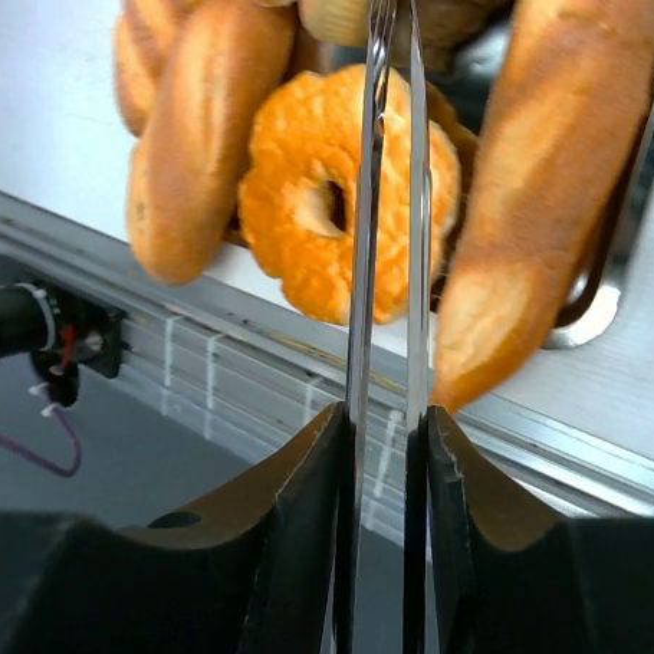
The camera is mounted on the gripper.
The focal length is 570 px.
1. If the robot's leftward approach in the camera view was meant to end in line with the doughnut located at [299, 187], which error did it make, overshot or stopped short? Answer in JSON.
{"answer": "stopped short"}
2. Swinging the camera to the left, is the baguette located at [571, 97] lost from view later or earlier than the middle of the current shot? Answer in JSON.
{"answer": "earlier"}
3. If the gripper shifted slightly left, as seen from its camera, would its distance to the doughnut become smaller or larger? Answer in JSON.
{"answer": "smaller"}
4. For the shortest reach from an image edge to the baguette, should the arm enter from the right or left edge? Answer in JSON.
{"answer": "right"}
